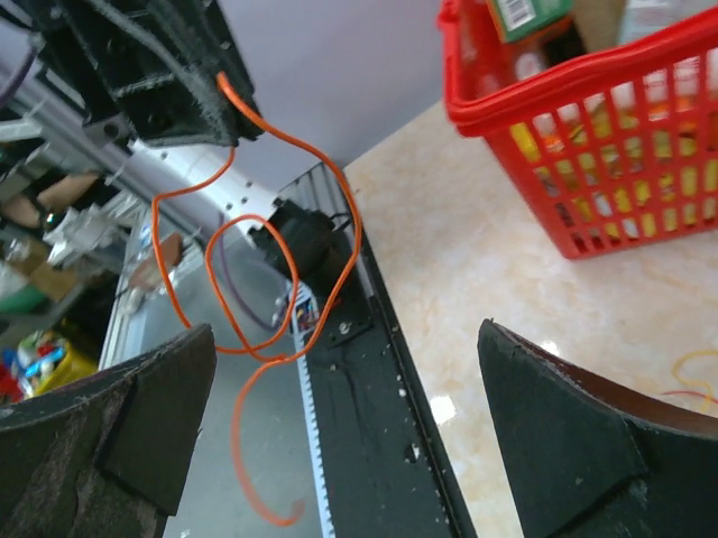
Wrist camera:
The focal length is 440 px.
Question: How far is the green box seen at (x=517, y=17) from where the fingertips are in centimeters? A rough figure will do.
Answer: 41

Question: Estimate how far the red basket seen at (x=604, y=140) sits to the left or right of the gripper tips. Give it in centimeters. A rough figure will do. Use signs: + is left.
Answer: -17

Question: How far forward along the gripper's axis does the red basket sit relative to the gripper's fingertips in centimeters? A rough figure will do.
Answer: 18

